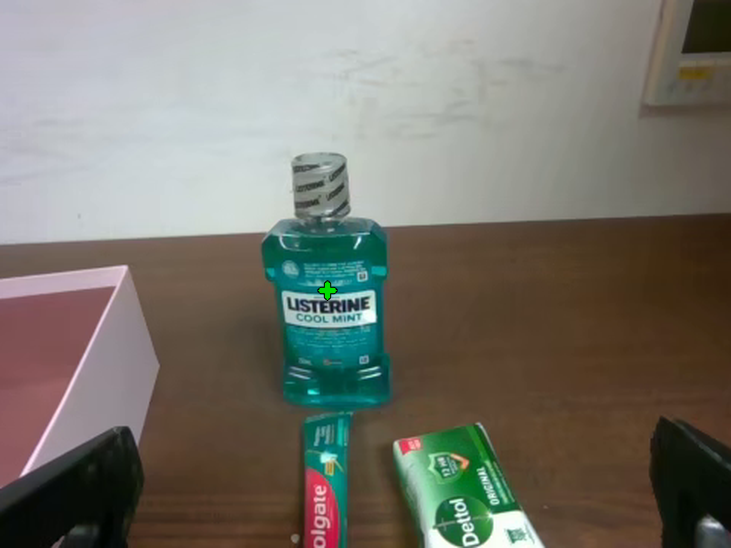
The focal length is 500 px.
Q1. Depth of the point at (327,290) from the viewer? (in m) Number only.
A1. 0.310

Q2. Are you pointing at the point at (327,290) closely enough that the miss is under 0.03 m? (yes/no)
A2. no

